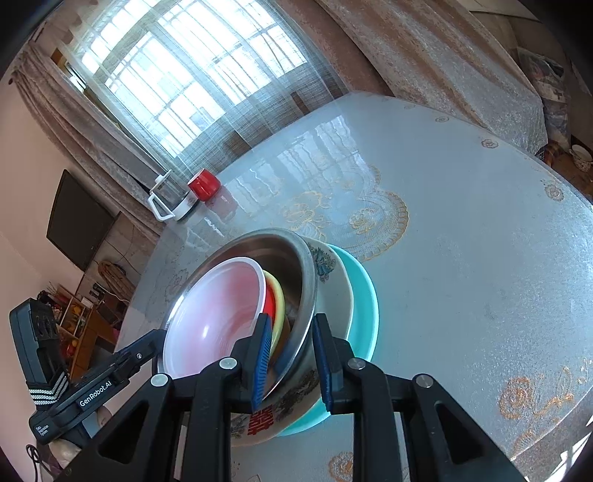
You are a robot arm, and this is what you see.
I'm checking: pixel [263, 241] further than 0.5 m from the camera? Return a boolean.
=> false
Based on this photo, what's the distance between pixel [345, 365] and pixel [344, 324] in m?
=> approximately 0.054 m
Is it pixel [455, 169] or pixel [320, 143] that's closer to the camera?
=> pixel [455, 169]
